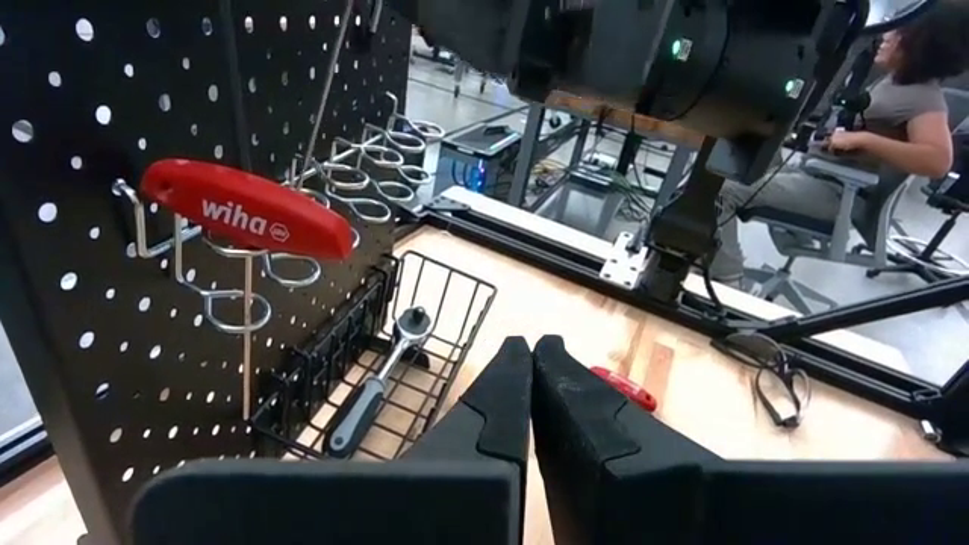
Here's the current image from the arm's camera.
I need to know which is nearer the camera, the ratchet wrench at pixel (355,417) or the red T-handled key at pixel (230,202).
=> The red T-handled key.
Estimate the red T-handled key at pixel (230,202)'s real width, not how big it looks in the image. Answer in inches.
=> Around 1.0 inches, I'd say.
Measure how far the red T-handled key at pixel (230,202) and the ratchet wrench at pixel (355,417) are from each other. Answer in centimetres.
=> It's about 25.3 centimetres.
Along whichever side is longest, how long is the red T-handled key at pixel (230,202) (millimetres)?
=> About 74 millimetres.
